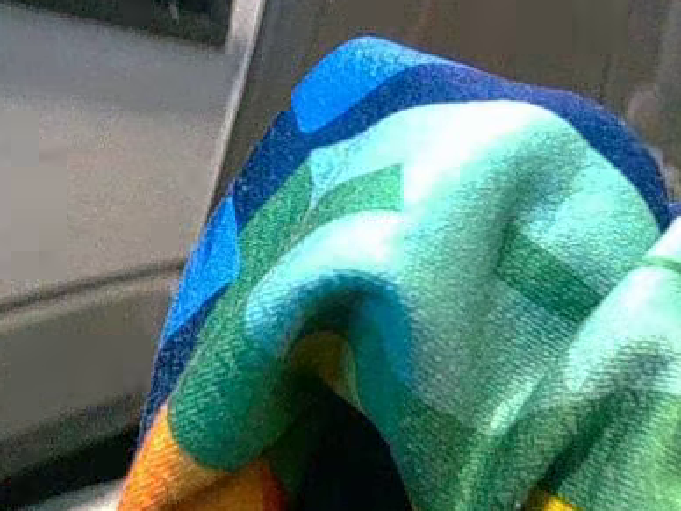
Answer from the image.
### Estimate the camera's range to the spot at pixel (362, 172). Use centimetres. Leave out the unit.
6.6

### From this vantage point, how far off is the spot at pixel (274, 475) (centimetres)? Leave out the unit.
7.0

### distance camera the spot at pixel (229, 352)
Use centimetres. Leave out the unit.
6.4

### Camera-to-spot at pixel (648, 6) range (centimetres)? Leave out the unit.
35.3

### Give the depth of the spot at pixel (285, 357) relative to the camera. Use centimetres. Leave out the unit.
6.3

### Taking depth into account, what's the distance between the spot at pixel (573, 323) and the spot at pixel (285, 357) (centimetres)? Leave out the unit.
2.5

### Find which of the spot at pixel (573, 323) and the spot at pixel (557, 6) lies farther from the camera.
spot at pixel (557, 6)

